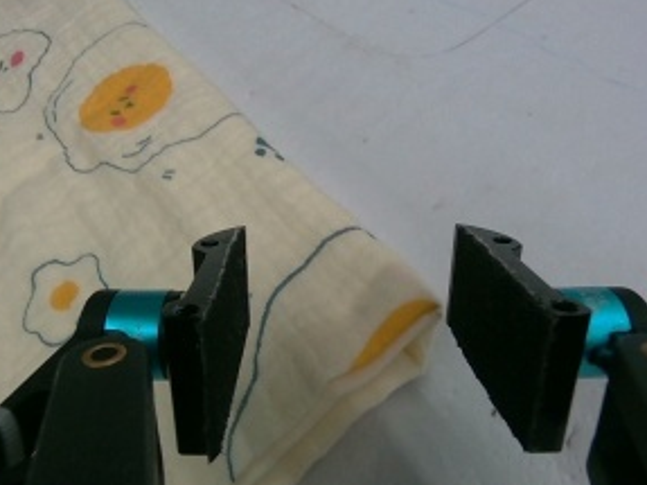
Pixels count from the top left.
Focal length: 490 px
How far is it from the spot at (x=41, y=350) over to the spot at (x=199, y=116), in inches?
Around 3.7 inches.
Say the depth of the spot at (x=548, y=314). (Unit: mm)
The camera is 68 millimetres from the spot at (x=548, y=314).
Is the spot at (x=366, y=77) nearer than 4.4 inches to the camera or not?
Nope
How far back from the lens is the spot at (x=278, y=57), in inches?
Maybe 7.4 inches.
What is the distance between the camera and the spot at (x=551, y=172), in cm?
The camera is 14.3 centimetres from the spot at (x=551, y=172).
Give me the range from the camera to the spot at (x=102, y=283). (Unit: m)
0.139 metres from the camera.
